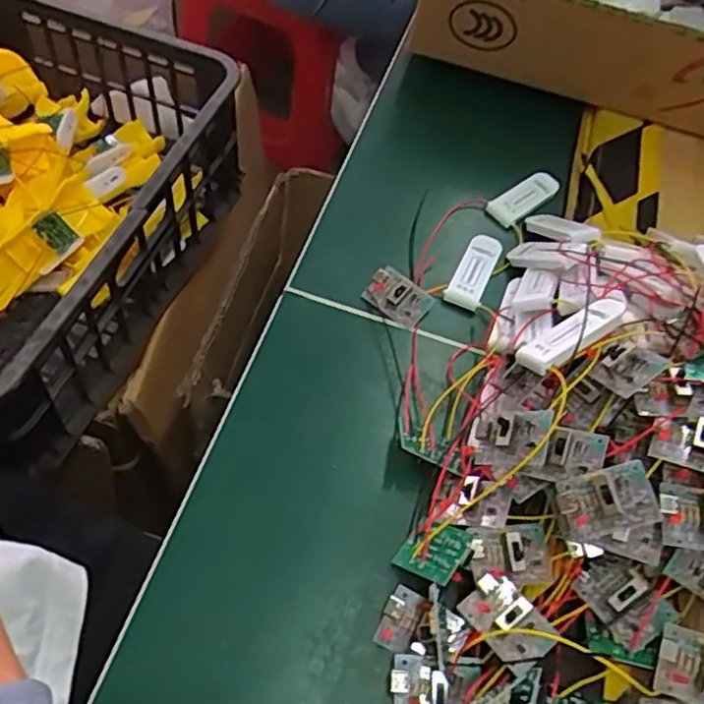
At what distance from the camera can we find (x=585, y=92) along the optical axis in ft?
1.532

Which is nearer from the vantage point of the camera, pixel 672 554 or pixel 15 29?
pixel 672 554

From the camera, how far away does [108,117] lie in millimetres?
739

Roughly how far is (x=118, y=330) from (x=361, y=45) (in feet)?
2.443

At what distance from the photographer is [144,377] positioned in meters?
0.604

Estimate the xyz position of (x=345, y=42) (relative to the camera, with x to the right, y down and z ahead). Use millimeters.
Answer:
(-11, -528, 1166)

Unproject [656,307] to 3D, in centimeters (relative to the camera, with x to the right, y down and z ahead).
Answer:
(14.8, -2.2, 33.1)

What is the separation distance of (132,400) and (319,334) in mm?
261

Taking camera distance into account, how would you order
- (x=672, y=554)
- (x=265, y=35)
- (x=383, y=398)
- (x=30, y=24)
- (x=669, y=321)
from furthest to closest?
(x=265, y=35) > (x=30, y=24) > (x=383, y=398) > (x=669, y=321) > (x=672, y=554)

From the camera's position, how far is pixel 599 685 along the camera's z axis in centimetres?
27.2

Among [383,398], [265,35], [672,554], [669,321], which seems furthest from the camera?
[265,35]

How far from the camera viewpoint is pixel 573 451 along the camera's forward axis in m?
0.295

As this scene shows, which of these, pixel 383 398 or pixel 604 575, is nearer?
pixel 604 575

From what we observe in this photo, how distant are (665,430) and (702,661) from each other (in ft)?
0.289

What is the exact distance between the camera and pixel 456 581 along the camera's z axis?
289 mm

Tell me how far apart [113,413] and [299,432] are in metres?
0.280

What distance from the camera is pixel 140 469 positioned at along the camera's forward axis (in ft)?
2.232

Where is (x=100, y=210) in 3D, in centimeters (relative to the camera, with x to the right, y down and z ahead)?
(-23.4, -13.1, 63.6)

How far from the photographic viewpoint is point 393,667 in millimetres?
281

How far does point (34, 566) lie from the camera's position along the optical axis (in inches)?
15.94

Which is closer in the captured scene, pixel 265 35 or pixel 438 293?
pixel 438 293

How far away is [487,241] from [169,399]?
0.332 m

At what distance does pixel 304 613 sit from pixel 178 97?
55.5cm
